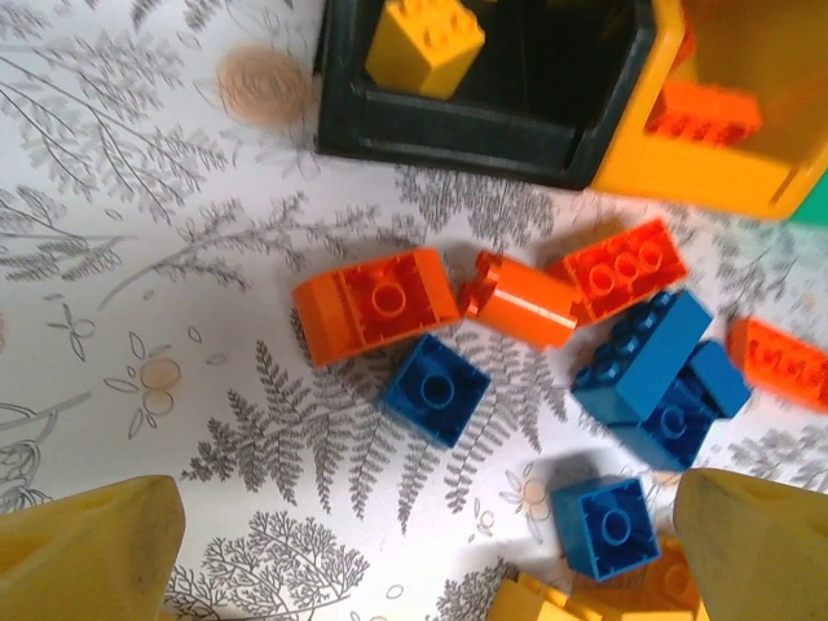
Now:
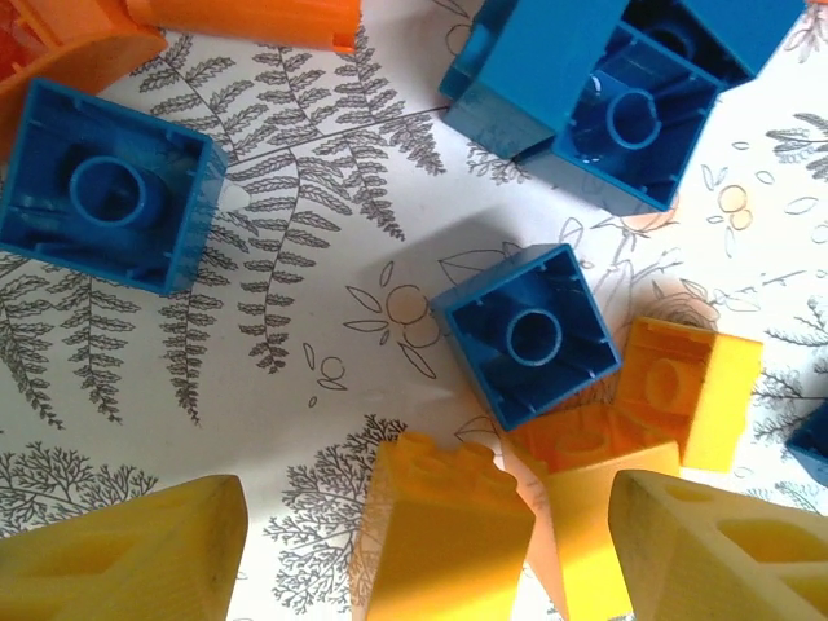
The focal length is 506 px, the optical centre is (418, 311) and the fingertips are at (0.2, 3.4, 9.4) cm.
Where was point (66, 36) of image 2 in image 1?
[441, 316]
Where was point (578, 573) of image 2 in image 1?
out of view
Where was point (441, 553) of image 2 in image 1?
out of view
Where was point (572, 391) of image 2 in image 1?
[634, 564]
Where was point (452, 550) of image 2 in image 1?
out of view
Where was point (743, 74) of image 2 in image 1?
[724, 415]
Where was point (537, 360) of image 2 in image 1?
[616, 540]
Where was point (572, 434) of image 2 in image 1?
[617, 601]
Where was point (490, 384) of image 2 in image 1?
[593, 548]
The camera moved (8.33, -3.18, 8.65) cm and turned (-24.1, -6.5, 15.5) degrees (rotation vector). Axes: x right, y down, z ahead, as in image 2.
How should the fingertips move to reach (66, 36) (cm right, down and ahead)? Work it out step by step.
In image 1: (441, 316)
Lens distortion: small
Corrected for the turn = (441, 316) rotated by (24.1, 6.5, -15.5) degrees = (474, 76)
Parallax in x = 474 − 66 = 408 px
Pixels from centre = 474 − 418 = 56 px
Depth = (focal length × move right − pixels from centre × move ahead) ÷ parallax = (506 × 8.33 − 56 × 8.65) ÷ 408 = (4214.98 − 484.4) ÷ 408 = 3730.58 ÷ 408 = 9.1 cm
Right of the camera = (x − centre x) × depth ÷ focal length = (66 − 418) × 9.1 ÷ 506 = -6.3 cm
Down from the camera = (y − centre y) × depth ÷ focal length = (36 − 311) × 9.1 ÷ 506 = -4.9 cm
Offset = (right, down, depth) − fingertips = (-6.3, -4.9, 9.1) − (0.2, 3.4, 9.4) = (-6.5, -8.3, -0.3) cm
Between the fingers? no
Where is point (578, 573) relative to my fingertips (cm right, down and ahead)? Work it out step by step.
In image 1: out of view, so can't triangulate
Depth ≈ 11.1 cm
Right of the camera = (x − centre x) × depth ÷ focal length = (578 − 418) × 11.1 ÷ 506 = 3.5 cm
Down from the camera = (y − centre y) × depth ÷ focal length = (573 − 311) × 11.1 ÷ 506 = 5.7 cm
Offset = (right, down, depth) − fingertips = (3.5, 5.7, 11.1) − (0.2, 3.4, 9.4) = (3.3, 2.3, 1.7) cm
Between the fingers? no
